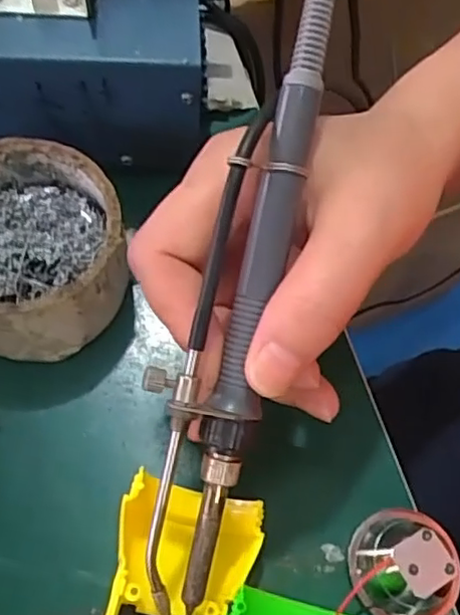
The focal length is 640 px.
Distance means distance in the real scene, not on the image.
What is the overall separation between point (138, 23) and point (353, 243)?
0.494ft

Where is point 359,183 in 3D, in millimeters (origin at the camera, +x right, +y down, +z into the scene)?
(43, -41, 213)

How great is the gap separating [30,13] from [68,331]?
13.2 cm

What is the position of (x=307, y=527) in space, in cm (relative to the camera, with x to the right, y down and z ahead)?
(3.1, 8.9, 25.0)

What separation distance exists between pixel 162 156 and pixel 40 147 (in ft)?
0.201

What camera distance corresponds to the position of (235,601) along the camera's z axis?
0.215 metres

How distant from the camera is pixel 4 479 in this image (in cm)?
25.7

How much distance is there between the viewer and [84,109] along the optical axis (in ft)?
0.948

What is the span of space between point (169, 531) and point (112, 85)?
186mm

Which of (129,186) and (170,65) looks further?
(129,186)

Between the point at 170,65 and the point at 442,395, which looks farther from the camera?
the point at 442,395

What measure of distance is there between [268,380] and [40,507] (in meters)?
0.121

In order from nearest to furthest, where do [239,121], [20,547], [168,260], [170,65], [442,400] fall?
1. [168,260]
2. [20,547]
3. [170,65]
4. [239,121]
5. [442,400]

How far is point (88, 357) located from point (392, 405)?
0.212 m

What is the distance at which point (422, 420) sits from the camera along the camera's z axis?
0.381 meters

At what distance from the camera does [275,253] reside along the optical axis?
0.729 feet

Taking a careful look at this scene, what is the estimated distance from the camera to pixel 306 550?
245mm

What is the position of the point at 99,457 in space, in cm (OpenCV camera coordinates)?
(-5.5, 6.3, 26.4)

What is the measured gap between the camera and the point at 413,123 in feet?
0.770

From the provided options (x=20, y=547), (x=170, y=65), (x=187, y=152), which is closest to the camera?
(x=20, y=547)

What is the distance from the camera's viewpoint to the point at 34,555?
24.2 centimetres

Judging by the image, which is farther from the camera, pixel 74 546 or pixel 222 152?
pixel 74 546

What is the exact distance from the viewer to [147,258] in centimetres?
20.5
